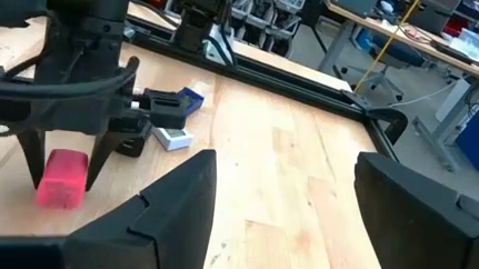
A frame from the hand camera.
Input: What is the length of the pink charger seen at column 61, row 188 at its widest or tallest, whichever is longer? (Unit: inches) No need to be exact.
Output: 2 in
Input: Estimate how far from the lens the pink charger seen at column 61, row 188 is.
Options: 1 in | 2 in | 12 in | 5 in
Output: 12 in
